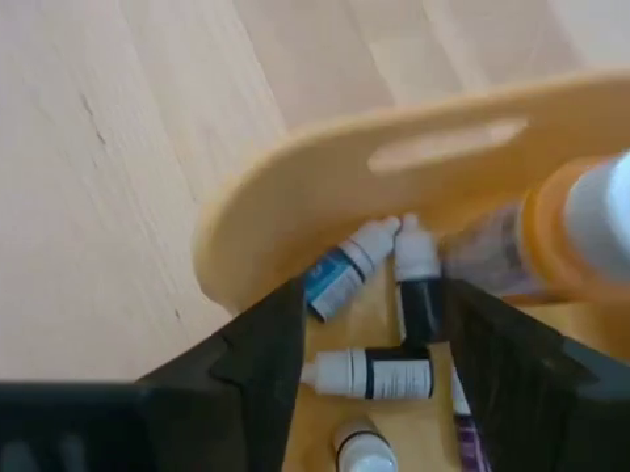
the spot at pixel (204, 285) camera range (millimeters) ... 95
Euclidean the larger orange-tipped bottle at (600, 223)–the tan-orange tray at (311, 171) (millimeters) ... 66
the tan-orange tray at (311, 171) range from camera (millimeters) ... 109
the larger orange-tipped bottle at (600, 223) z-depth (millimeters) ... 82
